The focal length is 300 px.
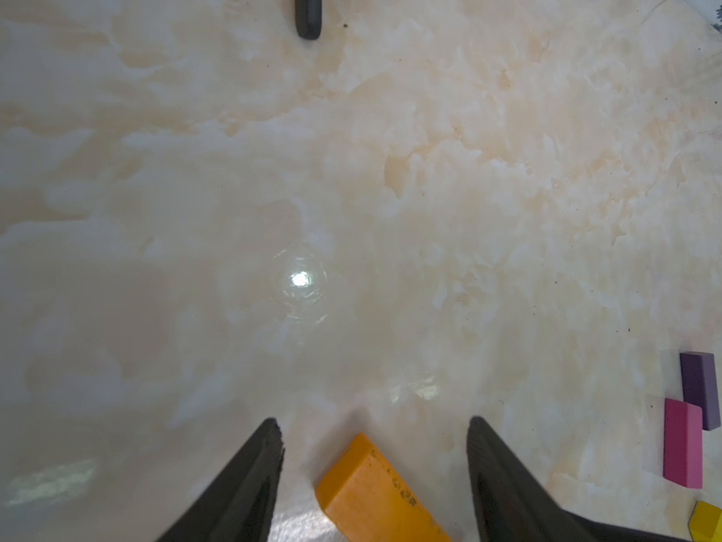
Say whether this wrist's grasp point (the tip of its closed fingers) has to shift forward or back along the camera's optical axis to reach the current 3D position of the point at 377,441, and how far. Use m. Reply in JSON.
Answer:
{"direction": "forward", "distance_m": 0.043}

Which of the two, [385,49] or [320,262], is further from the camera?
[385,49]

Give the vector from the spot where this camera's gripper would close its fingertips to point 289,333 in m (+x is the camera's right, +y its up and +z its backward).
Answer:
(-0.034, 0.024, -0.031)

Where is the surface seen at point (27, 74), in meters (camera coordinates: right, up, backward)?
(-0.106, 0.059, -0.101)

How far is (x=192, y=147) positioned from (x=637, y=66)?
0.401m

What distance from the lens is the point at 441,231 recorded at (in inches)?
6.47

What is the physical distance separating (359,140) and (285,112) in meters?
0.036

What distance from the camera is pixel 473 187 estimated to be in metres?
0.177

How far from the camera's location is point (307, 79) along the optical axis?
0.139 m

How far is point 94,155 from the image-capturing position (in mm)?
106

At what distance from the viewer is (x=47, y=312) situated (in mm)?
99

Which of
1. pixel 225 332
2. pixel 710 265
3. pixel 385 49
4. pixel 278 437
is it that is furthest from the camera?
pixel 710 265

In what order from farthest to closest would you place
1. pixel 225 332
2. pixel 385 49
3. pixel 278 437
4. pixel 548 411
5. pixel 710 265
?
pixel 710 265 → pixel 548 411 → pixel 385 49 → pixel 225 332 → pixel 278 437

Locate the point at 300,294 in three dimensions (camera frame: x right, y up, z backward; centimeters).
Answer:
(-2.5, -0.9, -13.1)

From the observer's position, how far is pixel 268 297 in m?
0.125

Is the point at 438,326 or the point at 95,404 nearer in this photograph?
the point at 95,404

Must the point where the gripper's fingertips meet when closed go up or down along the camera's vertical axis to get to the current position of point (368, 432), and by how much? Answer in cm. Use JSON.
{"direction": "down", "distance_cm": 1.9}

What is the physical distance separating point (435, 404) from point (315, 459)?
0.208 ft

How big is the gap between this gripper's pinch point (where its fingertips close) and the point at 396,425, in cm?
5.2

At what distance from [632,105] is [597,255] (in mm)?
159

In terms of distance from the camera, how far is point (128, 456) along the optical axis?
0.104 m

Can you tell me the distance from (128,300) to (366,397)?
3.85 inches

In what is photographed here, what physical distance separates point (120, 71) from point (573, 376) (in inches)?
11.12

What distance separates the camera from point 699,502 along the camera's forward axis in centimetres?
25.9

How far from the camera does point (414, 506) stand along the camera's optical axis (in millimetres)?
128

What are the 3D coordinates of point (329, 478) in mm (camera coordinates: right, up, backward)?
(-12, -78, -125)

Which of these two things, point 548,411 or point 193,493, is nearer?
point 193,493
